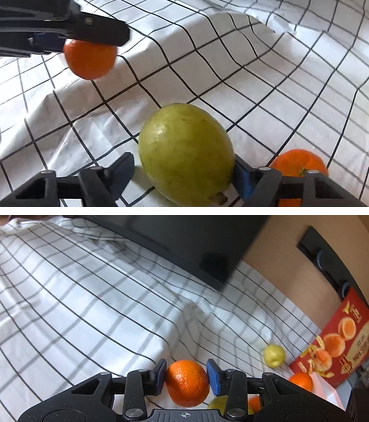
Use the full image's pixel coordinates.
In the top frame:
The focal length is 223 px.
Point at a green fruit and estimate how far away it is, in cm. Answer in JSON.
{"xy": [185, 155], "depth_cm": 10.4}
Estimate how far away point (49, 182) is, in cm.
7.3
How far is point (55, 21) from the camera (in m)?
0.094
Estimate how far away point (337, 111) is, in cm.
21.7
